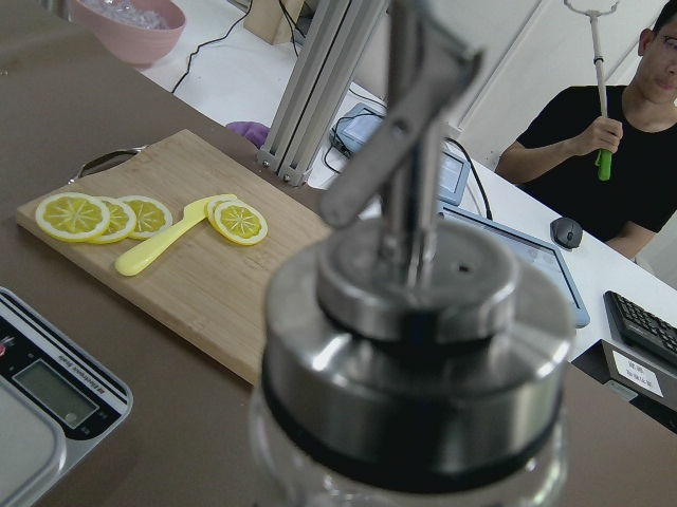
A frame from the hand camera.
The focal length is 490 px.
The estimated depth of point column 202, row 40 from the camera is 43 inches.
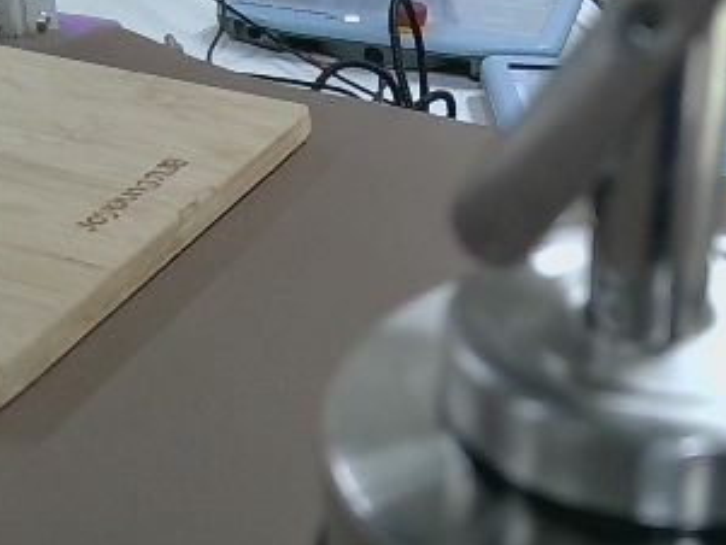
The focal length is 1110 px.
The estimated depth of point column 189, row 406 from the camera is 14 inches.
